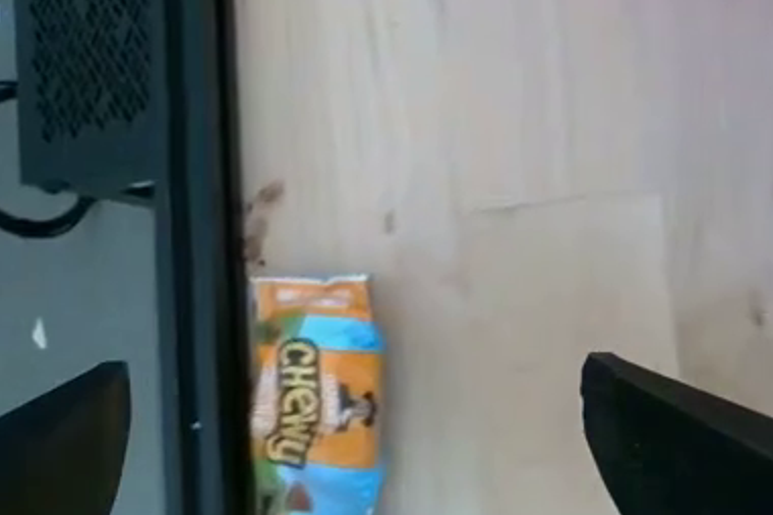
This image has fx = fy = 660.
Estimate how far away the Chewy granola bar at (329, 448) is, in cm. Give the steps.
Real size ≈ 3.2 cm
Edge pixels: (253, 448), (379, 448)
Apparent size = 379 − 253 = 126 px
Distance = focal length × real size / apparent size = 660 × 3.2 / 126 = 16.8 cm
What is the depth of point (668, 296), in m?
0.150
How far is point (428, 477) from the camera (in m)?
0.171
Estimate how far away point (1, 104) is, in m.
1.152
